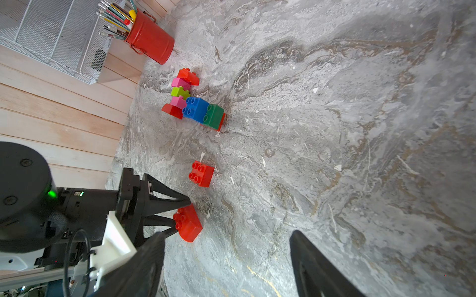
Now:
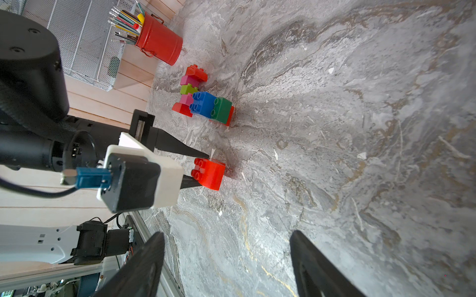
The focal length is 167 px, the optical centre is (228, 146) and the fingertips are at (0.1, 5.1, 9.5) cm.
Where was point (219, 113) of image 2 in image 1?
[211, 119]
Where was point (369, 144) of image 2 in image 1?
[344, 158]
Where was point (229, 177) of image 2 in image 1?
[218, 180]
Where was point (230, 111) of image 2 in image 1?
[221, 118]
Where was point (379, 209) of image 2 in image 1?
[350, 214]
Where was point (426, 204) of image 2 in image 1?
[385, 211]
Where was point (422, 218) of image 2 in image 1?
[382, 222]
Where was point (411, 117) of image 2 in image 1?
[377, 137]
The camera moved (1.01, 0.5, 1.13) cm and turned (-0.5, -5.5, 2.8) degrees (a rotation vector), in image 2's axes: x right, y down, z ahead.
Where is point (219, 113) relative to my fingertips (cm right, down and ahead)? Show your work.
Match in image 1: (211, 119)
Lens distortion: small
Without the rotation = (211, 119) rotated by (0.5, 5.5, -2.8) degrees = (226, 118)
Disparity in x = 226 - 219 = 7 px, too small to triangulate
Estimated depth: about 24.3 cm
Right of the camera: about -1.4 cm
Down from the camera: about -4.4 cm
From the fingertips = (right, down, depth) - fingertips = (-1.4, -4.4, 24.3) - (0.1, 5.1, 9.5) = (-1.5, -9.5, 14.8) cm
Between the fingers? no
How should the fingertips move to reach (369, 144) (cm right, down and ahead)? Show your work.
Match in image 1: (344, 158)
Lens distortion: small
Without the rotation = (344, 158) rotated by (0.5, 5.5, -2.8) degrees = (370, 151)
Disparity in y = 151 - 144 = 7 px, too small to triangulate
Estimated depth: about 13.7 cm
Right of the camera = (x - centre x) * depth / focal length = (369 - 228) * 13.7 / 167 = 11.6 cm
Down from the camera = (y - centre y) * depth / focal length = (144 - 146) * 13.7 / 167 = -0.2 cm
From the fingertips = (right, down, depth) - fingertips = (11.6, -0.2, 13.7) - (0.1, 5.1, 9.5) = (11.5, -5.3, 4.2) cm
Between the fingers? no
